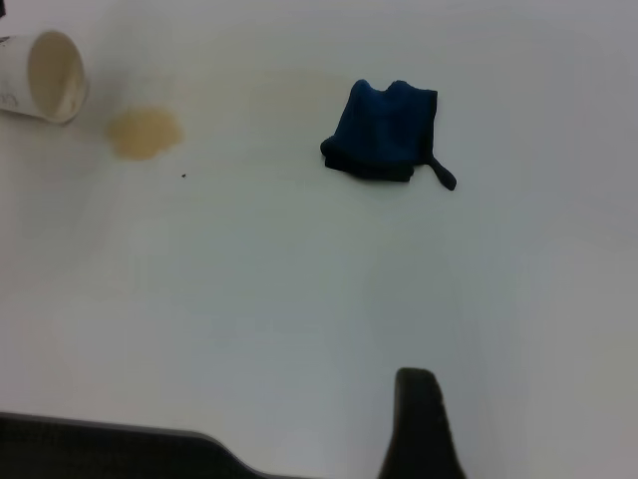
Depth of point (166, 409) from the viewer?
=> 47.5cm.
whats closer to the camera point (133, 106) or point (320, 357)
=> Point (320, 357).
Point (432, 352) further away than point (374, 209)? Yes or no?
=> No.
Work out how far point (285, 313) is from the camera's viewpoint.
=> 51.7cm.
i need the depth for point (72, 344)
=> 50.5cm.
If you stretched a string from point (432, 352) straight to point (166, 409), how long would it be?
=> 21.6cm.
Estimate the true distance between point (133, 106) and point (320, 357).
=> 34.4cm.
